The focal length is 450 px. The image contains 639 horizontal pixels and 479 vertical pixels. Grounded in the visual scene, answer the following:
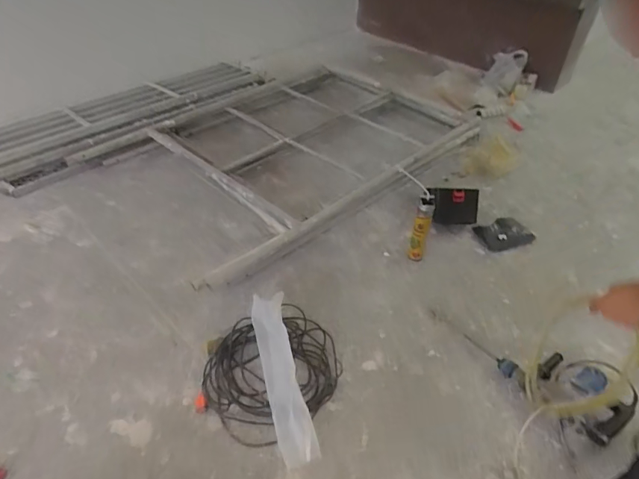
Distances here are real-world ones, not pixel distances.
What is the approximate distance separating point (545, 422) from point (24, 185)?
2.43 meters

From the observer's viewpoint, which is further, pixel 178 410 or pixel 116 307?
pixel 116 307

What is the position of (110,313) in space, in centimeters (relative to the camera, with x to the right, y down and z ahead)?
(-79.5, 28.2, 170.1)

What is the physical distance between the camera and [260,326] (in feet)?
5.21

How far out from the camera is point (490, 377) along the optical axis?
59.03 inches

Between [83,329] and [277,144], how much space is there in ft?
4.20

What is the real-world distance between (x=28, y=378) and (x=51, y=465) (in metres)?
0.33

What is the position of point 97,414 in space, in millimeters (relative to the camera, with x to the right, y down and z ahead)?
(-712, 561, 1435)

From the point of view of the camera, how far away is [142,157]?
93.09 inches

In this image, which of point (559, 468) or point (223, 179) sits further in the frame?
point (223, 179)

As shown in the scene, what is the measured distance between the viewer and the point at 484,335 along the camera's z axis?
5.291 ft

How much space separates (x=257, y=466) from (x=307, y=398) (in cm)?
24.4

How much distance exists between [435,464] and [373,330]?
496 millimetres

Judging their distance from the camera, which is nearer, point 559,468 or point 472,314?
point 559,468

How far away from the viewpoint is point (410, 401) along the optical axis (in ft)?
4.75

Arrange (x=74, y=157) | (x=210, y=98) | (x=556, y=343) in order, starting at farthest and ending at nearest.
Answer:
1. (x=210, y=98)
2. (x=74, y=157)
3. (x=556, y=343)

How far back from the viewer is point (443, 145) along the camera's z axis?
7.654ft

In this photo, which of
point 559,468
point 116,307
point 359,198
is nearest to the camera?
point 559,468

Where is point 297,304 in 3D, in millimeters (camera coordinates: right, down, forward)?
(-86, 253, 1753)

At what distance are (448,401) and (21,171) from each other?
2.21 meters

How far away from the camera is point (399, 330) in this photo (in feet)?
5.38

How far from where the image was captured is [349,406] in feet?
4.66

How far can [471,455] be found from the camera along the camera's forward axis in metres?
1.31
